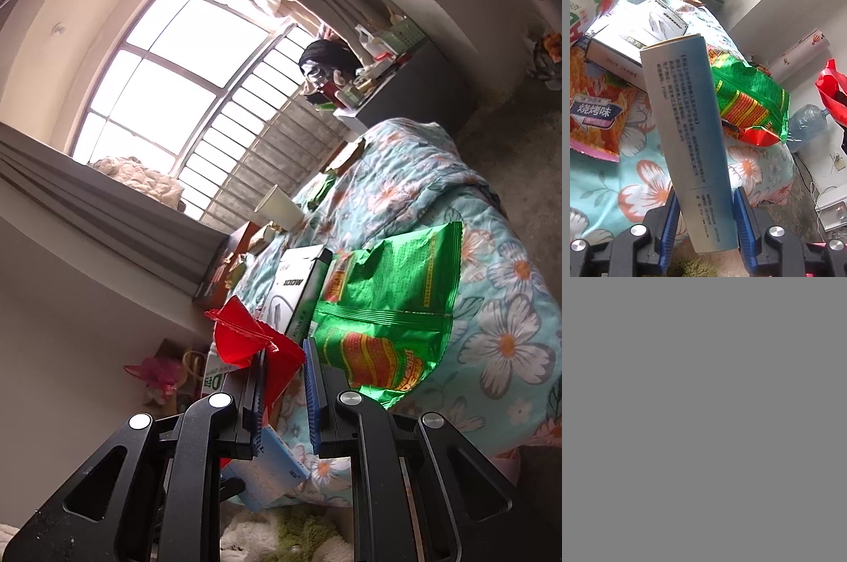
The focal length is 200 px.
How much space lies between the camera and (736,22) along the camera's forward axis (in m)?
1.30

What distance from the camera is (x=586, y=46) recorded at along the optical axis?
169 millimetres

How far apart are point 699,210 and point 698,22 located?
1.418 ft

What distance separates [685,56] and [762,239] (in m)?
0.08

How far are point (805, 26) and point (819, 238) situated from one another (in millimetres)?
1823

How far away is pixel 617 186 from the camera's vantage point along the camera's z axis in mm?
140

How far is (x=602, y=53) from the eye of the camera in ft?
0.53

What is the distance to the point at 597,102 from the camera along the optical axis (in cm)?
15.8

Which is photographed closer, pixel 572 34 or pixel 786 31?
pixel 572 34

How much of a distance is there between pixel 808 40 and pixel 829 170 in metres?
1.13

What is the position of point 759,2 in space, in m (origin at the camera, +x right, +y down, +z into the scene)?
(0.360, -0.959, 1.154)

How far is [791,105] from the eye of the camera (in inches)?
67.46

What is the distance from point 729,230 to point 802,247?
0.168 feet

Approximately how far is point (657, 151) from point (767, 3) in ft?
4.89

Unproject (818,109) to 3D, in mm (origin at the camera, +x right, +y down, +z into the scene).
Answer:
(868, -232, 1423)

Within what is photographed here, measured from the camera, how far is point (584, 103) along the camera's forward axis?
14.9cm

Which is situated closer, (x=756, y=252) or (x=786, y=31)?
(x=756, y=252)

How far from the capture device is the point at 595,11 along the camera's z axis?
0.14m

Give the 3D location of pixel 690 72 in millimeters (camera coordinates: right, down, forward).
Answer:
(-7, -29, 84)

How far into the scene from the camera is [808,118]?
1426 mm

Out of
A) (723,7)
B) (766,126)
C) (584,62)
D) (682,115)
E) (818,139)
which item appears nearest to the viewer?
(682,115)

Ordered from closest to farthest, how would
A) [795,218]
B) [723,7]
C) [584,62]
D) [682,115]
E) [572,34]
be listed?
[682,115] < [572,34] < [584,62] < [795,218] < [723,7]

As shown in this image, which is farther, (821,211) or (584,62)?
(821,211)
